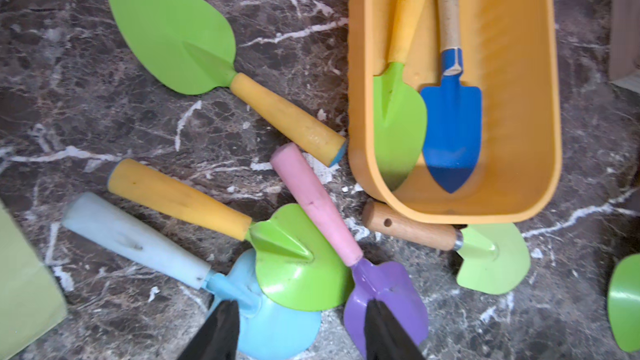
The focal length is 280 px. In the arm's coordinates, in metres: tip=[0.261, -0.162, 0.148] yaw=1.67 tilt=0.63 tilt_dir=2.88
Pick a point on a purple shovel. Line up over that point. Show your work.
Purple shovel: at (382, 281)
Where the gripper would land: (263, 251)
Error right in the picture ≈ 0.095 m
Error up in the picture ≈ -0.027 m
Picture right, in the arm's axes = (cos(yaw), sin(yaw)) = (cos(1.67), sin(1.67)) = (-0.099, 0.995)
Picture up, in the arm's axes = (-sin(yaw), cos(yaw)) = (-0.995, -0.099)
Move = error right · picture right + error up · picture up = 0.095 · (-0.099, 0.995) + (-0.027) · (-0.995, -0.099) = (0.017, 0.097) m
Goal = tip + move = (0.261, -0.162) + (0.017, 0.097) = (0.278, -0.065) m
Length of the move = √(0.017² + 0.097²) = 0.098 m
Lined up already (within 0.02 m)? 0.098 ≥ 0.02, so no
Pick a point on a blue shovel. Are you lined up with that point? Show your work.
Blue shovel: at (454, 102)
Where the gripper would land: (263, 251)
Error right in the picture ≈ 0.178 m
Error up in the picture ≈ 0.118 m
Picture right, in the arm's axes = (cos(yaw), sin(yaw)) = (cos(1.67), sin(1.67)) = (-0.099, 0.995)
Picture up, in the arm's axes = (-sin(yaw), cos(yaw)) = (-0.995, -0.099)
Move = error right · picture right + error up · picture up = 0.178 · (-0.099, 0.995) + 0.118 · (-0.995, -0.099) = (-0.135, 0.165) m
Goal = tip + move = (0.261, -0.162) + (-0.135, 0.165) = (0.126, 0.003) m
Length of the move = √((-0.135)² + 0.165²) = 0.213 m
Lined up (within 0.02 m)? 0.213 ≥ 0.02, so no
